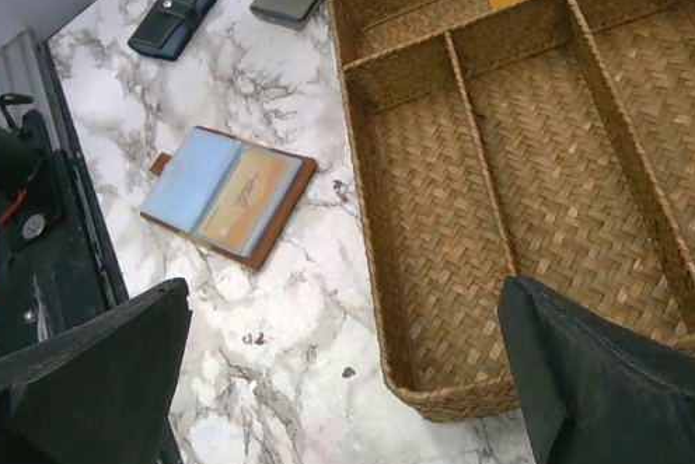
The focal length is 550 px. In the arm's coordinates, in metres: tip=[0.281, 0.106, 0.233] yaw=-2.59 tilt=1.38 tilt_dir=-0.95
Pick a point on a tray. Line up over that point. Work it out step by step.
Tray: at (593, 138)
Going straight down, the gripper lands at: (473, 402)
Offset right in the picture ≈ 0.095 m
Offset up in the picture ≈ 0.177 m
Picture right, in the arm's axes = (cos(yaw), sin(yaw)) = (cos(-2.59), sin(-2.59)) = (-0.852, -0.524)
Picture up, in the arm's axes = (-sin(yaw), cos(yaw)) = (0.524, -0.852)
Move = offset right * picture right + offset up * picture up = 0.095 * (-0.852, -0.524) + 0.177 * (0.524, -0.852) = (0.012, -0.201) m
New position = tip + move = (0.281, 0.106) + (0.012, -0.201) = (0.293, -0.095) m
Distance to move = sqrt(0.012^2 + (-0.201)^2) = 0.201 m
Lined up to begin with (within 0.02 m)? 0.201 >= 0.02, so no
